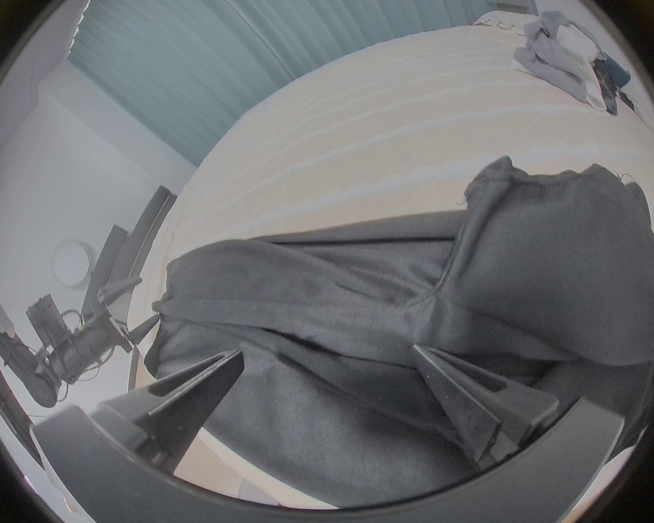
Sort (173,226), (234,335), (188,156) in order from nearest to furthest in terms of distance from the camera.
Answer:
(234,335), (173,226), (188,156)

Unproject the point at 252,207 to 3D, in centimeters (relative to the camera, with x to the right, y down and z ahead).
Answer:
(-10.5, -7.6, 24.1)

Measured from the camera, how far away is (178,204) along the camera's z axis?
23.17 inches

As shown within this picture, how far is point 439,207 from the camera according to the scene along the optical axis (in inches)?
4.37

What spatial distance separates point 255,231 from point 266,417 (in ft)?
0.61

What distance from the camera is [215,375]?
6.3 cm

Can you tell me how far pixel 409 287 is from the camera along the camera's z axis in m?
0.10

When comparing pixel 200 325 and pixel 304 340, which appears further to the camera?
pixel 200 325

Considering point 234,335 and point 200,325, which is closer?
point 234,335

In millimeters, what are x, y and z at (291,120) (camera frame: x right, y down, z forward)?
(-80, -322, 351)

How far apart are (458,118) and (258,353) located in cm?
28.4

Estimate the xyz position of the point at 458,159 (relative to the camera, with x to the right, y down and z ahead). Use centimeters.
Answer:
(10.8, -8.3, 11.9)

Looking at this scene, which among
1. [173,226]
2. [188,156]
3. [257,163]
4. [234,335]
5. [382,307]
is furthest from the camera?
[188,156]

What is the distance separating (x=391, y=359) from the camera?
9.2cm

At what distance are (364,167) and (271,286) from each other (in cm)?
14.0

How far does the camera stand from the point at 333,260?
0.430 feet

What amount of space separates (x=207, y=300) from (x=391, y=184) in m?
0.22

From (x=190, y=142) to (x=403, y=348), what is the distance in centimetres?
252.6

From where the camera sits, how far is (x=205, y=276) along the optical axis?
0.20 metres

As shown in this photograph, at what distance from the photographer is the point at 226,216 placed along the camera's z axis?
276 millimetres

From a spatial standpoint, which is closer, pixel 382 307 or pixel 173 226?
pixel 382 307

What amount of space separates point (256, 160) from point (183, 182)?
2.29 m

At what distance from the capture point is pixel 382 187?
0.472 feet
